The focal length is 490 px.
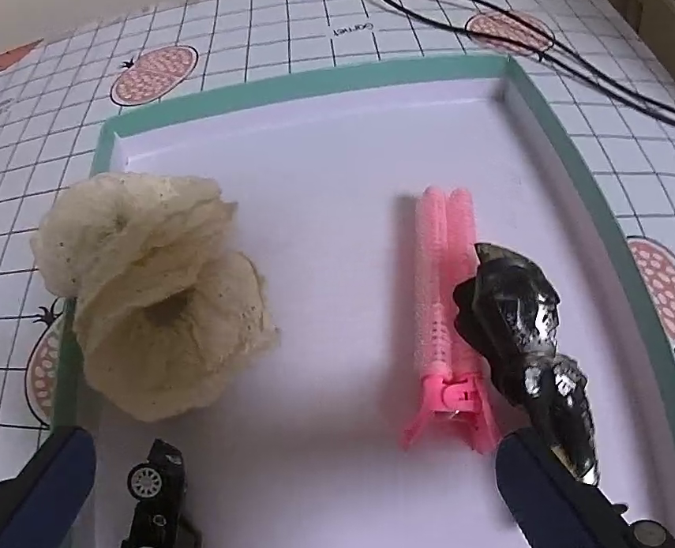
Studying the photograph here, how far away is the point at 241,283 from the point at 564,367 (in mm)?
119

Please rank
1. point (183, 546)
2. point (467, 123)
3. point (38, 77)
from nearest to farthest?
point (183, 546) → point (467, 123) → point (38, 77)

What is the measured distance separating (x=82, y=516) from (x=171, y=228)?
11.9 centimetres

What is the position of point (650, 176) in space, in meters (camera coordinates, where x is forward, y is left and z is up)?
(0.230, -0.179, 0.055)

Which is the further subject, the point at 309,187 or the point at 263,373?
the point at 309,187

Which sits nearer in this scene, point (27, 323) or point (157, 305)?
point (157, 305)

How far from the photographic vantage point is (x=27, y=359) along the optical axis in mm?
200

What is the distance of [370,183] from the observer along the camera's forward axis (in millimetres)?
233

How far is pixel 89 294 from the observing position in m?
0.148

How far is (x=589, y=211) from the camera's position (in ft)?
0.647

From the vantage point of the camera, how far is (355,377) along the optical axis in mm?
185

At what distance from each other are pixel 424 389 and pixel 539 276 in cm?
5.3

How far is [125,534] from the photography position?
0.156m

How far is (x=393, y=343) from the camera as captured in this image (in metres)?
0.191

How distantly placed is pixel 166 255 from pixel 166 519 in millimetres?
90

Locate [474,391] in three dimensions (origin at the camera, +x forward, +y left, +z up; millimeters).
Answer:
(155, -46, -39)

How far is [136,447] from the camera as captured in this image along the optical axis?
17.4 cm

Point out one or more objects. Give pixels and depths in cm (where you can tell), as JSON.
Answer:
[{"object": "pink hair clip", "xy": [445, 313], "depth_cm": 16.9}, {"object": "cream lace scrunchie", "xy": [157, 305]}]
